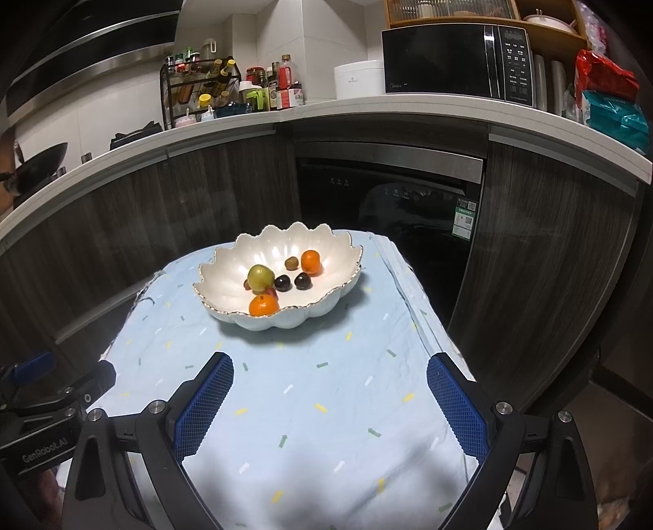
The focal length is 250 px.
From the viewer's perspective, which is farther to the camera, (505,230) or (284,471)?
(505,230)

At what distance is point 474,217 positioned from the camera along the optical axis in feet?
1.406

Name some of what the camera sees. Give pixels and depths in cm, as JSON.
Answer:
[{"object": "white scalloped bowl", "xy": [229, 277], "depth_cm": 45.7}, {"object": "spice rack", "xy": [196, 89], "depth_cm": 74.0}, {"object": "green apple", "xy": [260, 277], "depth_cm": 40.9}, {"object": "built-in dishwasher", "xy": [388, 203], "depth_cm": 58.3}, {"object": "light blue cloth", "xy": [326, 400], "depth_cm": 26.5}, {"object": "white cooker", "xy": [359, 80], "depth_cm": 66.2}]

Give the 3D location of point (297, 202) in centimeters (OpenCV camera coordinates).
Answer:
(-10.7, -28.5, 86.1)

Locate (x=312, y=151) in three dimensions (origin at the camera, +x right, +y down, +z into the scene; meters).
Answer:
(-0.046, -0.394, 0.684)

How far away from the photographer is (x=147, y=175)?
0.500 m

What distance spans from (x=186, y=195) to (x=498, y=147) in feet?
2.496

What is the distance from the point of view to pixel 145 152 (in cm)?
45.7

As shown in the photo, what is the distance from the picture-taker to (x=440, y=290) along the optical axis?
0.582 meters

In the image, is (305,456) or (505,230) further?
(505,230)

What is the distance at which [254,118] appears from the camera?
616mm

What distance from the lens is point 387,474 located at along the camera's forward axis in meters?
0.179

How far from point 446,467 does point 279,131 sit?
2.971 ft

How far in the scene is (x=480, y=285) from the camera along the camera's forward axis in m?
0.482

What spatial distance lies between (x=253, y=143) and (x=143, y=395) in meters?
0.727

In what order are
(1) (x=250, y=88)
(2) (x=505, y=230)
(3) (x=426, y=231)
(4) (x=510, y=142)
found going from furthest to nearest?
(1) (x=250, y=88) > (3) (x=426, y=231) > (2) (x=505, y=230) > (4) (x=510, y=142)

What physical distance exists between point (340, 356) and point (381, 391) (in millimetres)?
75

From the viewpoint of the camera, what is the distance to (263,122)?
642mm
